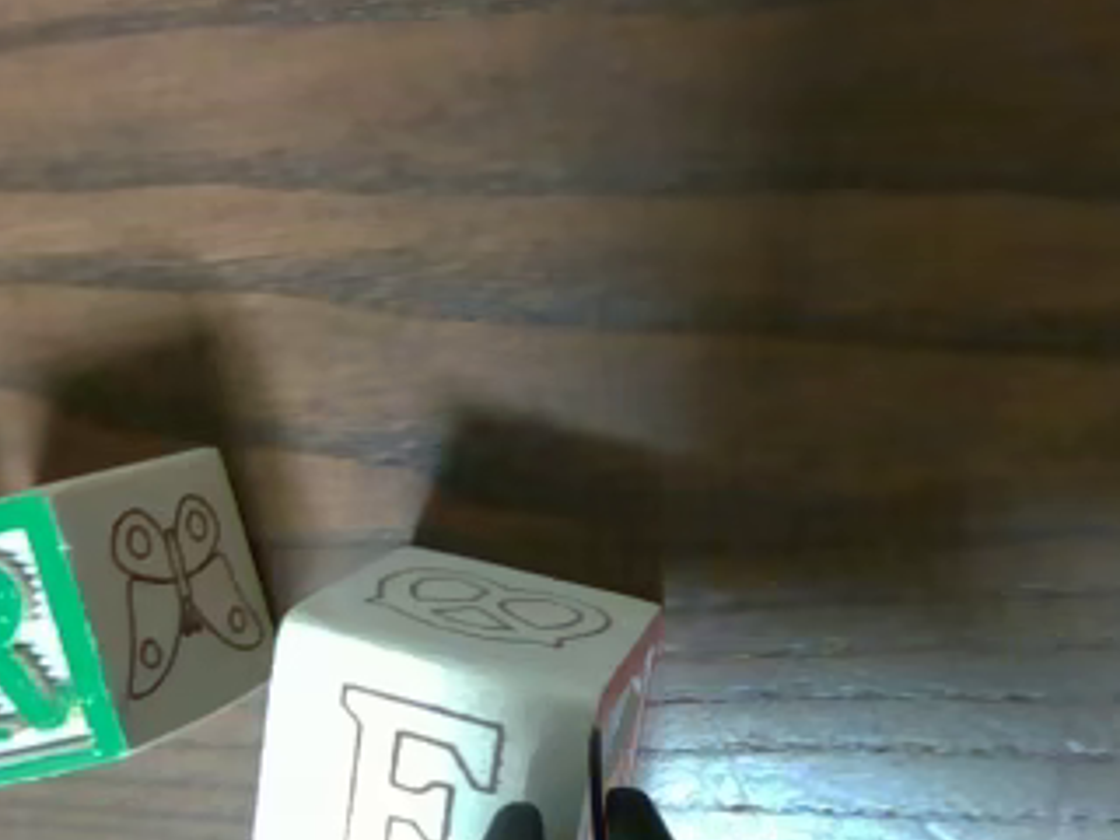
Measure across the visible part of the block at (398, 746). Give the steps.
Actual span ≈ 3.0 cm
Endpoints: (267, 716), (584, 789)
Apparent span = sqrt((584 - 267)^2 + (789 - 716)^2) = 325 px
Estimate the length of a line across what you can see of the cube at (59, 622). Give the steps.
Actual span ≈ 2.7 cm
Endpoints: (21, 493), (101, 761)
Apparent span = sqrt((101 - 21)^2 + (761 - 493)^2) = 280 px
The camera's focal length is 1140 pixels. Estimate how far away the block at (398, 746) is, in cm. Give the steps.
Depth = focal length * actual span / apparent span = 1140 * 3.0 / 325 = 10.5 cm
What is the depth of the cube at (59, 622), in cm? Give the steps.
Depth = focal length * actual span / apparent span = 1140 * 2.7 / 280 = 11.0 cm
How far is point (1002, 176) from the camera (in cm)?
10.7
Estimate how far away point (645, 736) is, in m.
0.125
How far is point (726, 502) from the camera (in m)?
0.119
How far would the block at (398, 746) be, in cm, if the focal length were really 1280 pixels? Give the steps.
Depth = focal length * actual span / apparent span = 1280 * 3.0 / 325 = 11.8 cm
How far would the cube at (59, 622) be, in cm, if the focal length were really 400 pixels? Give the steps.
Depth = focal length * actual span / apparent span = 400 * 2.7 / 280 = 3.9 cm
